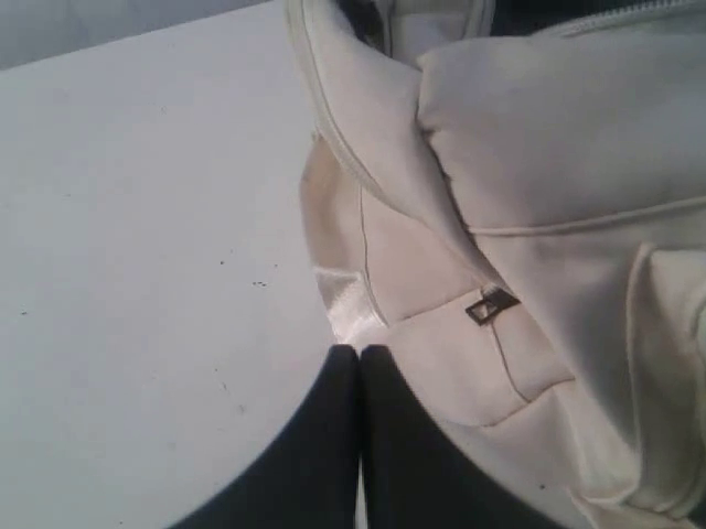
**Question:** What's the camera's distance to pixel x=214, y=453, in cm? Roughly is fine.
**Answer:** 24 cm

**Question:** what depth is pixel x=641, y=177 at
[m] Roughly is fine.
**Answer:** 0.11 m

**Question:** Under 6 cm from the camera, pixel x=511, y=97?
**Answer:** no

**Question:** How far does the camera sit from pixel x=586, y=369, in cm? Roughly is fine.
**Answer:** 13 cm

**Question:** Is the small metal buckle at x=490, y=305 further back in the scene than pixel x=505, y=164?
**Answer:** yes

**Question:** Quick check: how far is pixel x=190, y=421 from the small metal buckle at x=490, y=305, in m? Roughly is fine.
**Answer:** 0.15 m

